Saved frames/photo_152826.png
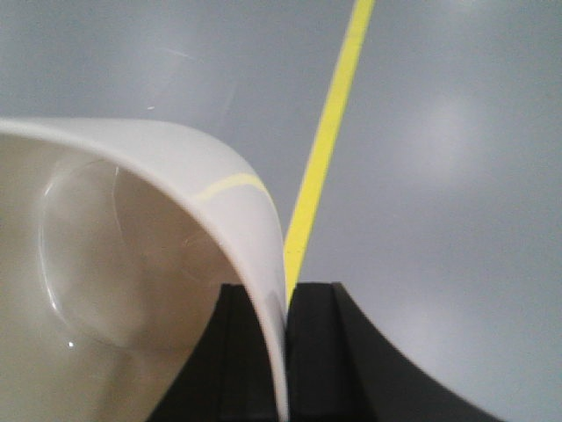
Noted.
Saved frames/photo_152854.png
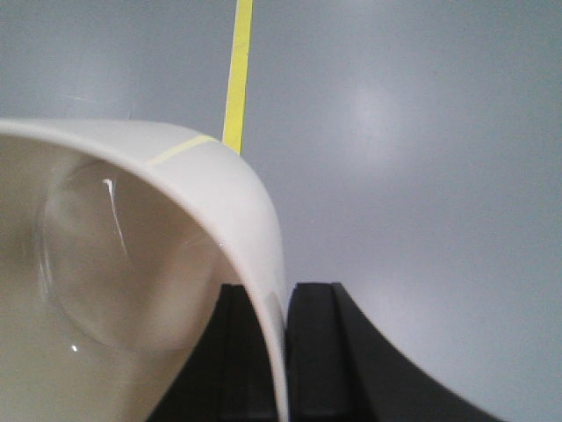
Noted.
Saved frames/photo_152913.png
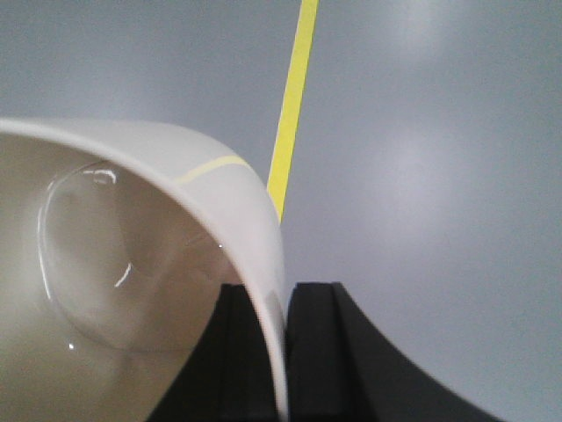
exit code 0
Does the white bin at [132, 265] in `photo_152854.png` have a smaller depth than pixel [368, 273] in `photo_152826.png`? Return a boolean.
true

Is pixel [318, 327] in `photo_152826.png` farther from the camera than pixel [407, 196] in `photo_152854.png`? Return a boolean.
false

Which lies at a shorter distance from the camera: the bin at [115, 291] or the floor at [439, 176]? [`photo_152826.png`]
the bin

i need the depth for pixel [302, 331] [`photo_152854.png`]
roughly 93 mm

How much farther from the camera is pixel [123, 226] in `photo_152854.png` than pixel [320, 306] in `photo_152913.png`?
76 mm

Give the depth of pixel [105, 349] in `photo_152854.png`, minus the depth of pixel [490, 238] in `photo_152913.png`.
-1034 mm

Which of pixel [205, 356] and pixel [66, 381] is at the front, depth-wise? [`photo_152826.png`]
pixel [205, 356]

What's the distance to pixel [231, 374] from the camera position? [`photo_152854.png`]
roughly 81 mm

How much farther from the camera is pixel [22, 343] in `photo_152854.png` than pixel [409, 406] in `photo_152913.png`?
107 mm

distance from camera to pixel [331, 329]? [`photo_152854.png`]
roughly 95 mm

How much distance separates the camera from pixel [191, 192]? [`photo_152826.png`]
roughly 92 mm

